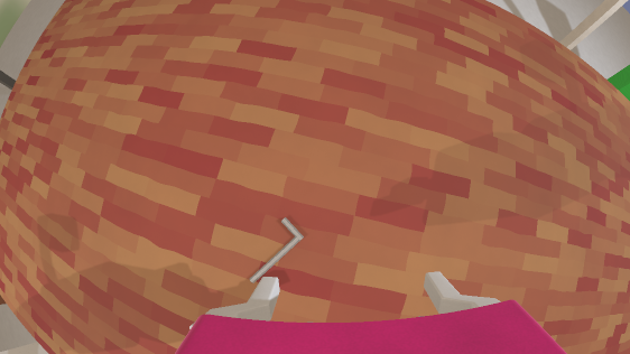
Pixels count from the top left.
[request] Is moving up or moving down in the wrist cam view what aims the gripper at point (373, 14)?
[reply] up
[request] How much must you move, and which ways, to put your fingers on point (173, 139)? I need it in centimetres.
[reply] 15.2 centimetres left, 7.2 centimetres up, 9.7 centimetres forward
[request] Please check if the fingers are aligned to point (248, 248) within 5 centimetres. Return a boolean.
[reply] false
